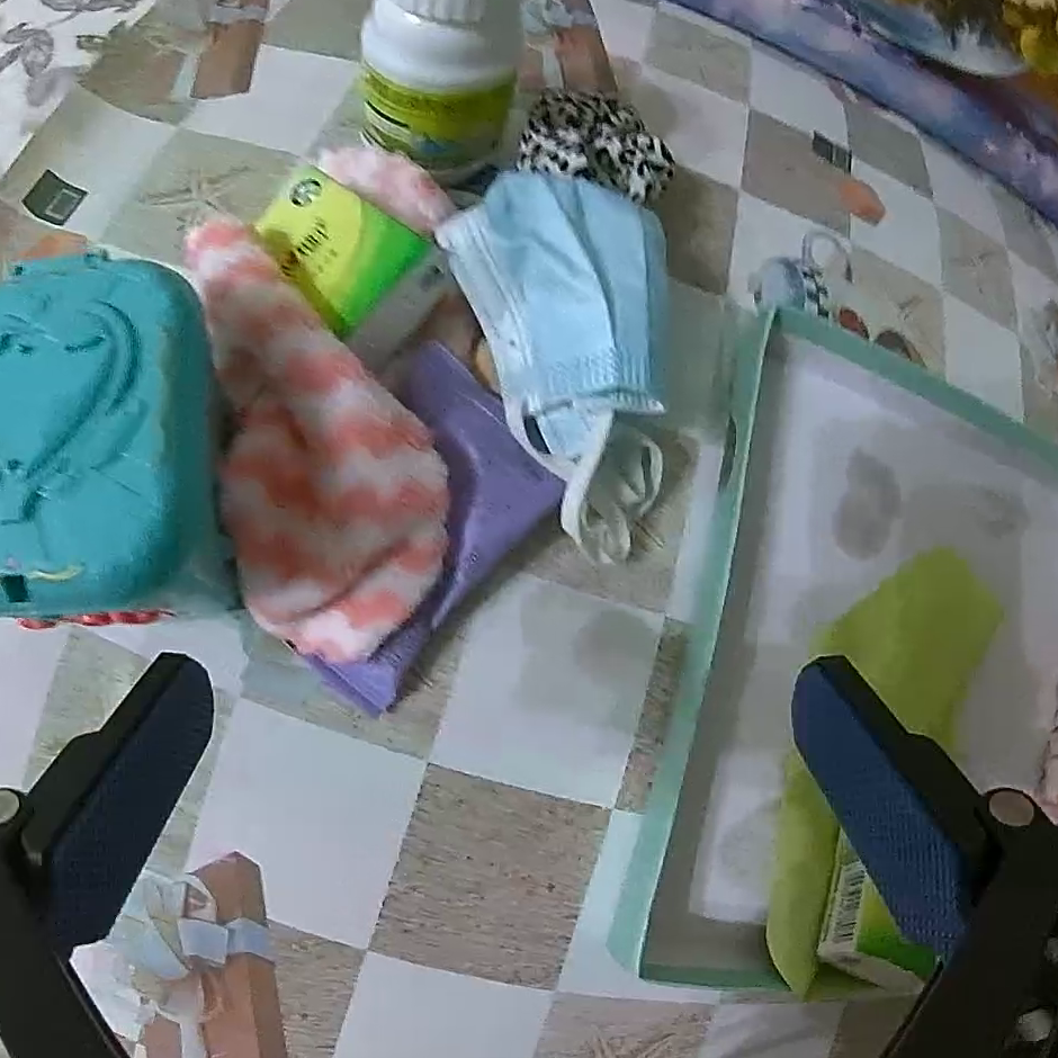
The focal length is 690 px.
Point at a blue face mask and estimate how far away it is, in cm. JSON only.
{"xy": [554, 261], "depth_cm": 19.5}
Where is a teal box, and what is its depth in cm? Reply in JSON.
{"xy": [53, 449], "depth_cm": 12.1}
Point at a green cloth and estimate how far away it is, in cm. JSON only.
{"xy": [916, 637], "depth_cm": 22.7}
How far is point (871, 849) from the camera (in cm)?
7.4
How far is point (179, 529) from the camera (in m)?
0.128
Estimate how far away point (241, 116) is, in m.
0.263
